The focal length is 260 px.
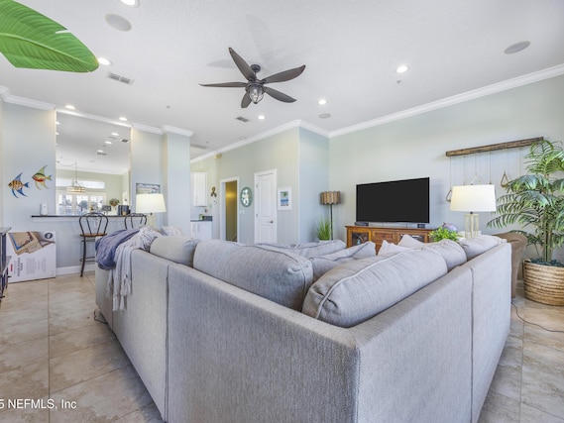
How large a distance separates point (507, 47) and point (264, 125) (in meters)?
3.67

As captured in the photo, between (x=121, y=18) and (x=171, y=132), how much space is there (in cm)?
302

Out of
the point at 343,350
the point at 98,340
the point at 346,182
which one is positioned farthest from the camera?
the point at 346,182

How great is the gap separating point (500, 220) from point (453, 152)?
1.15 meters

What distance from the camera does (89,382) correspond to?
1536mm

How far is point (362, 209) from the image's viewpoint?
4779 millimetres

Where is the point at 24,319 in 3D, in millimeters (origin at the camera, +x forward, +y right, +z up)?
(2426, -2386, -1002)

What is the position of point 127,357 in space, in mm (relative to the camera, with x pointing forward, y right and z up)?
(1802, -1069, -1009)

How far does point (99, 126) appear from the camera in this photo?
5.22m

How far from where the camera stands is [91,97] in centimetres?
392

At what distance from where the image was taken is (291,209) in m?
5.05

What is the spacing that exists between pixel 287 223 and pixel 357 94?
8.48ft

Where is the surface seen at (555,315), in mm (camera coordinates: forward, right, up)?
(2448, 2641, -1004)

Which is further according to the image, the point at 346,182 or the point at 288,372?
the point at 346,182

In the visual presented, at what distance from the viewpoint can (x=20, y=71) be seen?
129 inches

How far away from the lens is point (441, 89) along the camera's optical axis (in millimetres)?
3610

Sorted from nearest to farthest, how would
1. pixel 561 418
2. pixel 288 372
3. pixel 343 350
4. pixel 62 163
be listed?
pixel 343 350 < pixel 288 372 < pixel 561 418 < pixel 62 163

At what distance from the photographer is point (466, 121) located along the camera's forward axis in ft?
12.4

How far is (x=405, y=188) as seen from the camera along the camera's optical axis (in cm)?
423

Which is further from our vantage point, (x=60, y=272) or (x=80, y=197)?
(x=80, y=197)

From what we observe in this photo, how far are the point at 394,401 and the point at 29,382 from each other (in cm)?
208

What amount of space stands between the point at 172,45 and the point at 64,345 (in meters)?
2.89

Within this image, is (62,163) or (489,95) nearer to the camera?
(489,95)
